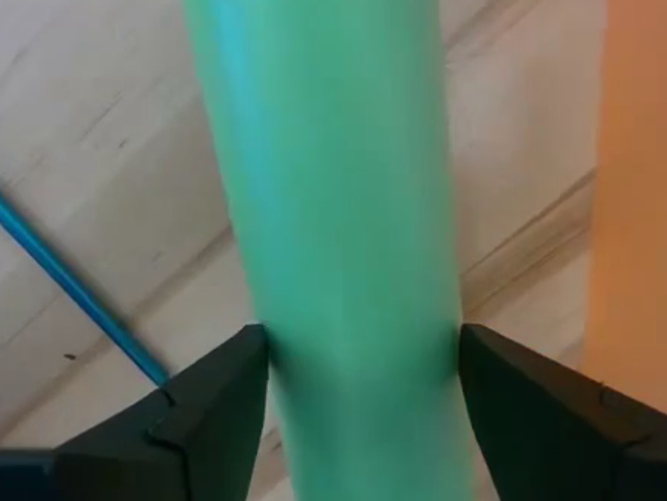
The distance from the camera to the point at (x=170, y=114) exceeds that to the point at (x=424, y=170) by 24 millimetres.
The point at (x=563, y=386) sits 75 millimetres from the camera.
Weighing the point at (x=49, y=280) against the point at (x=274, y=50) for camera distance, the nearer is the point at (x=274, y=50).
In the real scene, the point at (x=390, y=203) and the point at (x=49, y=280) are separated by 98 millimetres, point to point.
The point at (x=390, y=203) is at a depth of 94 millimetres.
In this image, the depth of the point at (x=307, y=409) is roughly 107 millimetres.
